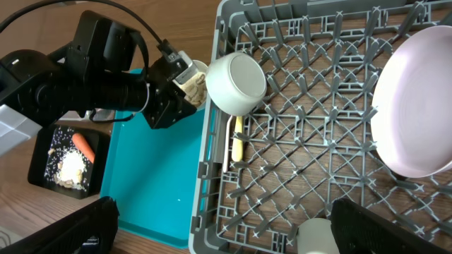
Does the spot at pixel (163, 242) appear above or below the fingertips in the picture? The spot at pixel (163, 242) appears below the fingertips in the picture.
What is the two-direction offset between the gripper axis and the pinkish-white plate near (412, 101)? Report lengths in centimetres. In the tool frame, pointing the fingers straight at the pinkish-white plate near (412, 101) calls for a shift of 25.3 centimeters right and 2.7 centimeters down.
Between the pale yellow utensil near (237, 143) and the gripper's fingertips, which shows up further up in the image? The pale yellow utensil near (237, 143) is further up in the image.
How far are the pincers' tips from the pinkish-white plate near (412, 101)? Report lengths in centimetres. 33.8 centimeters away.
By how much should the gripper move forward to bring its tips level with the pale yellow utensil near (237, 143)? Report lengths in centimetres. 32.4 centimeters.
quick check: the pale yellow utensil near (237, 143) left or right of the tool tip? Looks like right.
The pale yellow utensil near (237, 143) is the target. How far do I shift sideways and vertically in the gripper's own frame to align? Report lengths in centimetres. The gripper should go 2.4 centimeters right and 14.7 centimeters down.
